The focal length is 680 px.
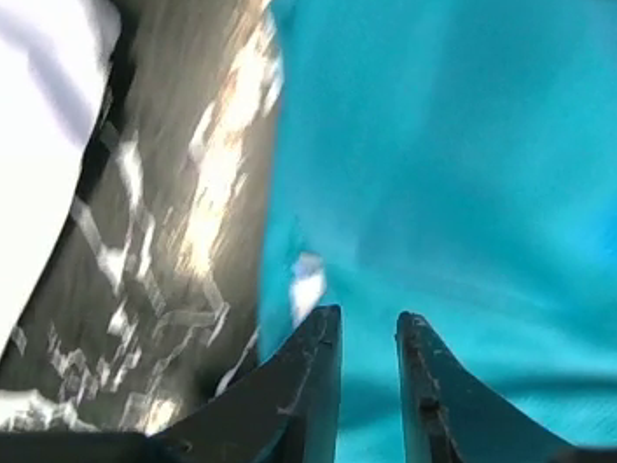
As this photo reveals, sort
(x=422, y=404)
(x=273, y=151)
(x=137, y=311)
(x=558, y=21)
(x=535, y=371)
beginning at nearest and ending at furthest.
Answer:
(x=422, y=404), (x=558, y=21), (x=535, y=371), (x=273, y=151), (x=137, y=311)

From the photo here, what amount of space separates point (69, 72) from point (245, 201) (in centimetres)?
5.7

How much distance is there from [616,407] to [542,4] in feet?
0.33

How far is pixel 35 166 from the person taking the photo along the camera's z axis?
0.635 ft

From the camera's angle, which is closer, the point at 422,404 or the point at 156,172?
the point at 422,404

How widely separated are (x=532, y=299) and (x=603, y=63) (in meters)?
0.06

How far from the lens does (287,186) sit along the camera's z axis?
18.4 cm

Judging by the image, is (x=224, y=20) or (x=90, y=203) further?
(x=90, y=203)

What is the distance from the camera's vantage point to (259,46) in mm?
182

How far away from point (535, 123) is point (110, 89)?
0.11 meters

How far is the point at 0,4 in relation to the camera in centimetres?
17.9

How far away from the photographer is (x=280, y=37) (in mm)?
180

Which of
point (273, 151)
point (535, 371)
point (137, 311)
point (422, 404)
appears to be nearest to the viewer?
point (422, 404)

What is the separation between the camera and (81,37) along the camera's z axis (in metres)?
0.18

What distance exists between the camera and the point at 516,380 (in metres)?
0.17

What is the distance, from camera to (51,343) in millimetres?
232

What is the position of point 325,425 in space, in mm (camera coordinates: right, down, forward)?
(3, 36, 126)

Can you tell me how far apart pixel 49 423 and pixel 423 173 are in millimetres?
165

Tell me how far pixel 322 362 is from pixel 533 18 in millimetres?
92

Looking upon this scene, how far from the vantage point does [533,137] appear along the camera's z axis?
0.512 feet

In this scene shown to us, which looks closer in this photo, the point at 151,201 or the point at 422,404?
the point at 422,404

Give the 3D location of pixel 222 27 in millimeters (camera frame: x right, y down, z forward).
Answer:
(-22, -53, 182)

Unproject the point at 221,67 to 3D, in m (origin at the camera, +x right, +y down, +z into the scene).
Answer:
(-0.023, -0.044, 0.186)
